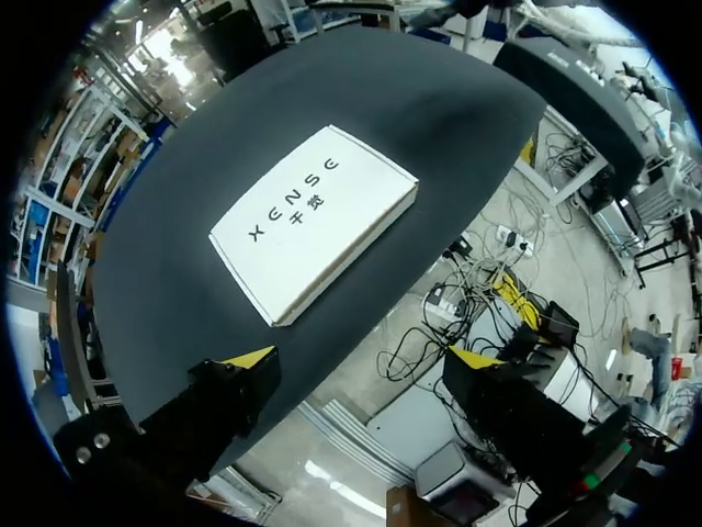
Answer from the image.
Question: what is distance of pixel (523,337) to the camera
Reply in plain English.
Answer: Its depth is about 30.9 inches.

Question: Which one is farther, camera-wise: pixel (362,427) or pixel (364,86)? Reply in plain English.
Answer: Looks like pixel (362,427).

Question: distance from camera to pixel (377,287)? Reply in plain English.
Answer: Its depth is about 9.4 inches.

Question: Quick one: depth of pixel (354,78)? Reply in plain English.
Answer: About 13.0 inches from the camera.

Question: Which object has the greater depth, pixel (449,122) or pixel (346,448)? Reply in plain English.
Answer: That would be pixel (346,448).

